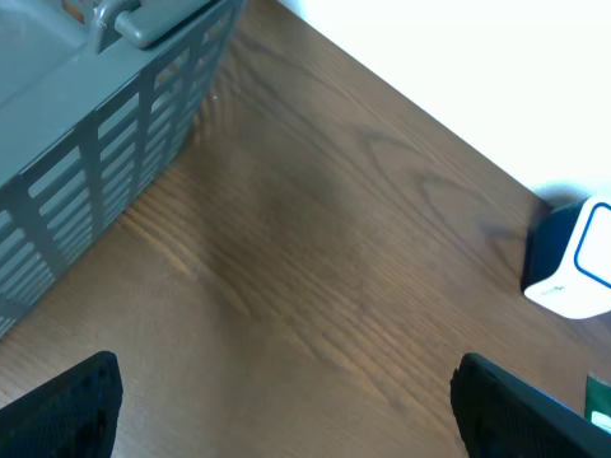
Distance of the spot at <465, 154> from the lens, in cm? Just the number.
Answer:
55.5
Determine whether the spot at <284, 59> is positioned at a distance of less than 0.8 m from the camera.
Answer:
yes
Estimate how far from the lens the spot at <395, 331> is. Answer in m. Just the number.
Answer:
0.430
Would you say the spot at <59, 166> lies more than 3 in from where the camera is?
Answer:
yes
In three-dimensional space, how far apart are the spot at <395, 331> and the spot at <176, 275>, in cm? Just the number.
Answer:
22.7
